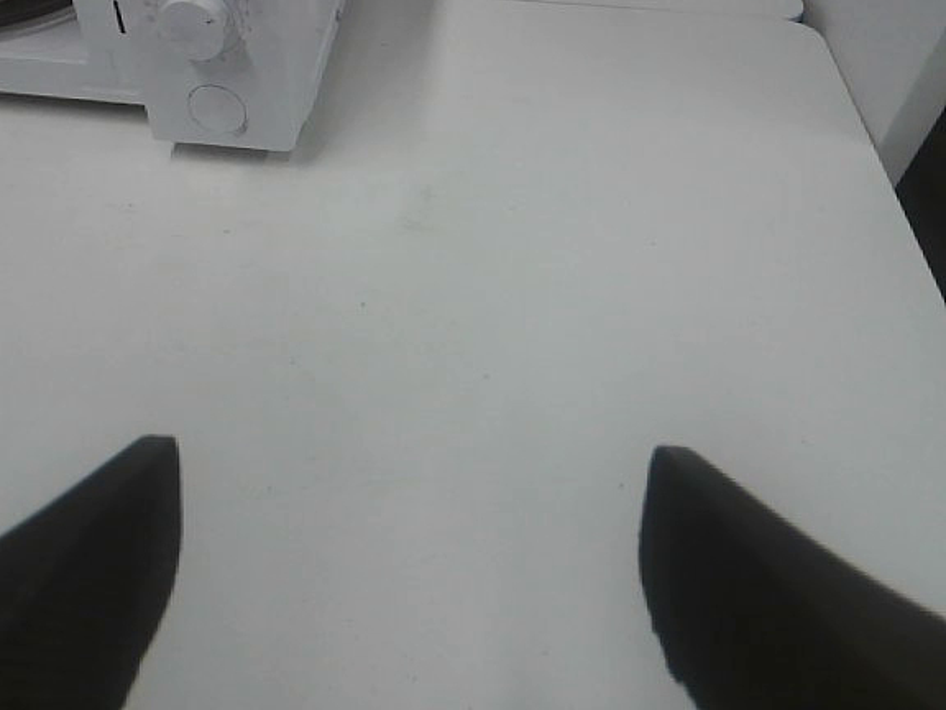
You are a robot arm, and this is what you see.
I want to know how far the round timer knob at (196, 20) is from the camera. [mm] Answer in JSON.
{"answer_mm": 444}
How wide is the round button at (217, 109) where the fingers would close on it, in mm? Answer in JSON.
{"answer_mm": 35}
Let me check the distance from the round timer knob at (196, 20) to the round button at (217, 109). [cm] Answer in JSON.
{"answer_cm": 7.1}
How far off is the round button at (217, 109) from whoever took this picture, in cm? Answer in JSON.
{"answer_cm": 50.6}
